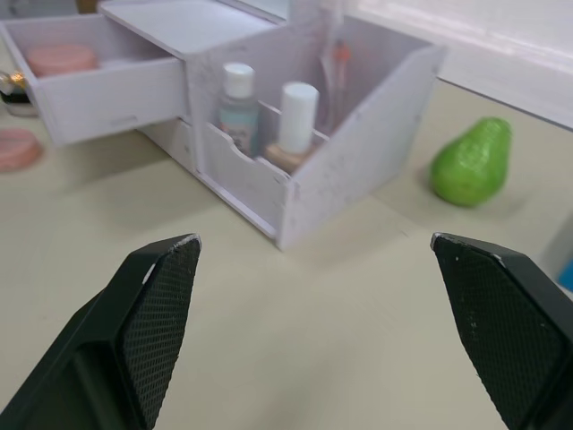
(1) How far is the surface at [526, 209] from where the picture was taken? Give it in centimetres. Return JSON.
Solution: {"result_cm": 36.9}
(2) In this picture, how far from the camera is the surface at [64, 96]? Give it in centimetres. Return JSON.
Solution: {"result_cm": 23.5}
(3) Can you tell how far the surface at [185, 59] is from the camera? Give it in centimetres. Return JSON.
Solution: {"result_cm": 26.6}
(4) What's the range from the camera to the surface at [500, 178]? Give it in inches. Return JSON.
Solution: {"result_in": 13.3}
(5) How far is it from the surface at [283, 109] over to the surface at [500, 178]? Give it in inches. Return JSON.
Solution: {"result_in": 9.1}
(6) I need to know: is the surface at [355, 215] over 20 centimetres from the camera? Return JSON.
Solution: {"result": true}
